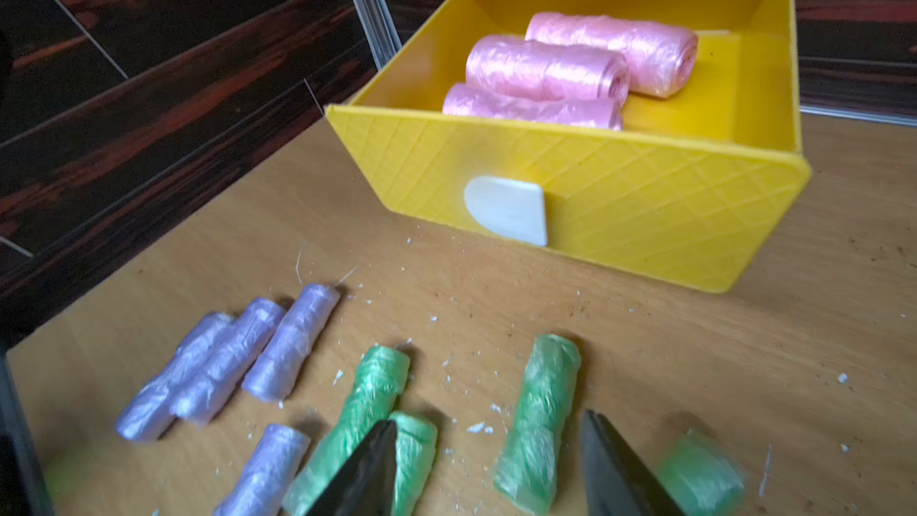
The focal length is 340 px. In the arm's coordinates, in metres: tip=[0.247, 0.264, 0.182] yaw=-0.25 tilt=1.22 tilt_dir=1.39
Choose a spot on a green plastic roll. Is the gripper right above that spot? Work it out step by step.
Green plastic roll: pixel (527, 460)
Going straight down, the gripper lands at: (530, 515)
Offset right in the picture ≈ 0.002 m
Offset up in the picture ≈ 0.024 m
Picture right, in the arm's axes = (cos(yaw), sin(yaw)) = (cos(-0.25), sin(-0.25)) = (0.969, -0.247)
Picture up, in the arm's axes = (-sin(yaw), cos(yaw)) = (0.247, 0.969)
Move = offset right × picture right + offset up × picture up = 0.002 × (0.969, -0.247) + 0.024 × (0.247, 0.969) = (0.008, 0.023) m
Target = tip + move = (0.247, 0.264) + (0.008, 0.023) = (0.255, 0.287) m
Distance to move = √(0.008² + 0.023²) = 0.024 m
Lined up (within 0.02 m)? 0.024 ≥ 0.02, so no
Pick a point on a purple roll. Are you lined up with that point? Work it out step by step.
Purple roll: pixel (269, 381)
Going straight down, the gripper lands at: (530, 515)
Offset right in the picture ≈ -0.211 m
Offset up in the picture ≈ 0.087 m
Picture right, in the arm's axes = (cos(yaw), sin(yaw)) = (cos(-0.25), sin(-0.25)) = (0.969, -0.247)
Picture up, in the arm's axes = (-sin(yaw), cos(yaw)) = (0.247, 0.969)
Move = offset right × picture right + offset up × picture up = -0.211 × (0.969, -0.247) + 0.087 × (0.247, 0.969) = (-0.183, 0.136) m
Target = tip + move = (0.247, 0.264) + (-0.183, 0.136) = (0.064, 0.400) m
Distance to move = √((-0.183)² + 0.136²) = 0.228 m
Lined up (within 0.02 m)? 0.228 ≥ 0.02, so no
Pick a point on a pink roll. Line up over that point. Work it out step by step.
Pink roll: pixel (516, 68)
Going straight down, the gripper lands at: (530, 515)
Offset right in the picture ≈ 0.024 m, ignoring height (the point only appears left of the landing spot because of the viewpoint)
Offset up in the picture ≈ 0.183 m
Picture right, in the arm's axes = (cos(yaw), sin(yaw)) = (cos(-0.25), sin(-0.25)) = (0.969, -0.247)
Picture up, in the arm's axes = (-sin(yaw), cos(yaw)) = (0.247, 0.969)
Move = offset right × picture right + offset up × picture up = 0.024 × (0.969, -0.247) + 0.183 × (0.247, 0.969) = (0.068, 0.171) m
Target = tip + move = (0.247, 0.264) + (0.068, 0.171) = (0.315, 0.435) m
Distance to move = √(0.068² + 0.171²) = 0.184 m
Lined up before moving (within 0.02 m)? 0.184 ≥ 0.02, so no
